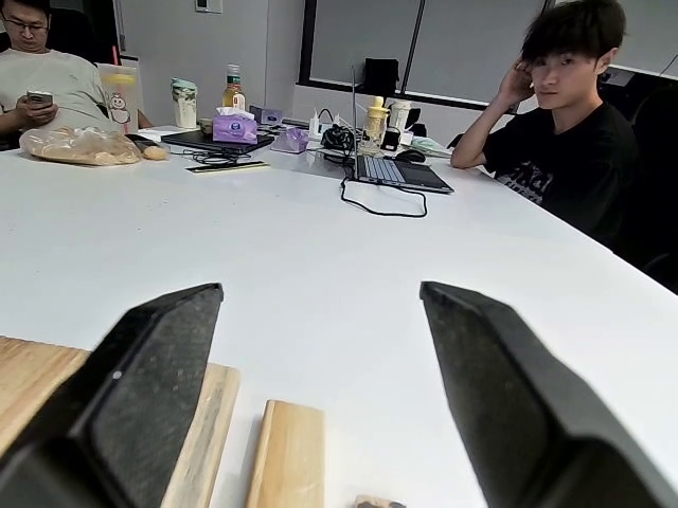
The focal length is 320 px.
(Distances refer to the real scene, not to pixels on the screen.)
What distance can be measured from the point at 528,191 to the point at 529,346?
95.7cm

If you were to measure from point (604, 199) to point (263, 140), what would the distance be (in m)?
0.852

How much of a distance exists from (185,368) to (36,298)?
9.83 inches

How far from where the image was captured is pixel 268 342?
0.763 ft

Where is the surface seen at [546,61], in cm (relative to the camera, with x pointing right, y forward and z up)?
(49.0, 74.0, 48.6)

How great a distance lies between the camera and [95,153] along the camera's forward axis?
55.3cm

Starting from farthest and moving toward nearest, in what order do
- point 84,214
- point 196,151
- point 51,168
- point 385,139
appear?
point 385,139 > point 196,151 > point 51,168 > point 84,214

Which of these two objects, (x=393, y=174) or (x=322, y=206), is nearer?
(x=322, y=206)

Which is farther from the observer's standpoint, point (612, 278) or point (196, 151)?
point (196, 151)

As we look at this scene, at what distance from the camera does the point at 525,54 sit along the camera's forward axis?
769 millimetres

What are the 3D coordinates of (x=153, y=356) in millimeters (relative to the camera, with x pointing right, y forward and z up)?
(-36, 64, -17)

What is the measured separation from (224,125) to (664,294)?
2.827 feet

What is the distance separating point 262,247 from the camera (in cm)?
36.2

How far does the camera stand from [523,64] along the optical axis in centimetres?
79.7

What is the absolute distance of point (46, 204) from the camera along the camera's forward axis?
1.267ft

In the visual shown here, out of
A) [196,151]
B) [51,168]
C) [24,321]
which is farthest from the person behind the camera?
[196,151]

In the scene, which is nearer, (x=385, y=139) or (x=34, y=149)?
(x=34, y=149)

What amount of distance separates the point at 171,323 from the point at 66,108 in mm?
1439

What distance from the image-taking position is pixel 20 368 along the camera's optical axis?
0.167 meters

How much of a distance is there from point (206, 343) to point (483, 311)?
2.83 inches

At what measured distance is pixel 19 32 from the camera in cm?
96.3

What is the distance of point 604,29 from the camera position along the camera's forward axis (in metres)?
0.674

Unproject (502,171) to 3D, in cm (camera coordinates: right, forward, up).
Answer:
(49.9, 95.3, 29.6)
